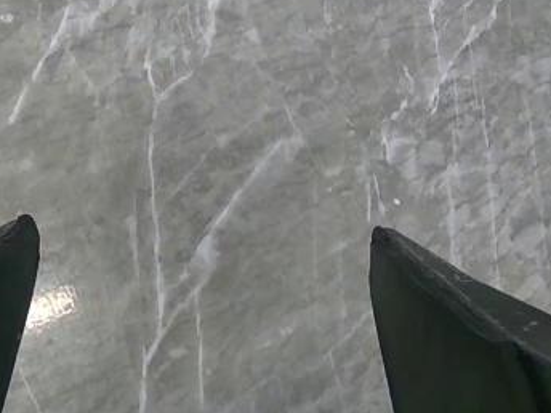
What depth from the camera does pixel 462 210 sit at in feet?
1.304

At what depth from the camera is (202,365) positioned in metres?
0.333

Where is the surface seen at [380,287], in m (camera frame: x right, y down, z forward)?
(0.023, 0.018, 0.145)

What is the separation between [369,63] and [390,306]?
296mm

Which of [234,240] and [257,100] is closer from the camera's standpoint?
[234,240]

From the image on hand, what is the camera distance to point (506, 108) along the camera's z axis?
1.400 feet

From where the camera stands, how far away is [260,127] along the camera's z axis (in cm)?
37.6

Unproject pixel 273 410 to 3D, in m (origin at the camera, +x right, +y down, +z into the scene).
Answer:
(-0.002, 0.107, 0.337)

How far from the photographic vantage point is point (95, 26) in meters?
0.364

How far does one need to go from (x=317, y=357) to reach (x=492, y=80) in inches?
8.76

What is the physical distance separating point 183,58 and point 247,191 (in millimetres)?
91

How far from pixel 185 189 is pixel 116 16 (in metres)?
0.116

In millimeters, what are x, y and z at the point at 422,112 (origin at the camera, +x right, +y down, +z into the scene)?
(94, -61, 408)

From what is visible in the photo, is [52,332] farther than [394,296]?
Yes

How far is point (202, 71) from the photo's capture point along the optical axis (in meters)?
0.375

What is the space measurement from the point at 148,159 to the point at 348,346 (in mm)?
153

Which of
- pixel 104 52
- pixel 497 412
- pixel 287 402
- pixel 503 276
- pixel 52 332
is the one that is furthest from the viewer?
pixel 503 276

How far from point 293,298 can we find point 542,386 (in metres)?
0.285

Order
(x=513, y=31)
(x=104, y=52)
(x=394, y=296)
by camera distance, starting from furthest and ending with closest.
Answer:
(x=513, y=31)
(x=104, y=52)
(x=394, y=296)

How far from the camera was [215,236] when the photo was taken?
35.2cm

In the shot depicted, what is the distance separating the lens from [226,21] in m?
0.388

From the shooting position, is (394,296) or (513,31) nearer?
(394,296)

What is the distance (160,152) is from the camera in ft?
1.166
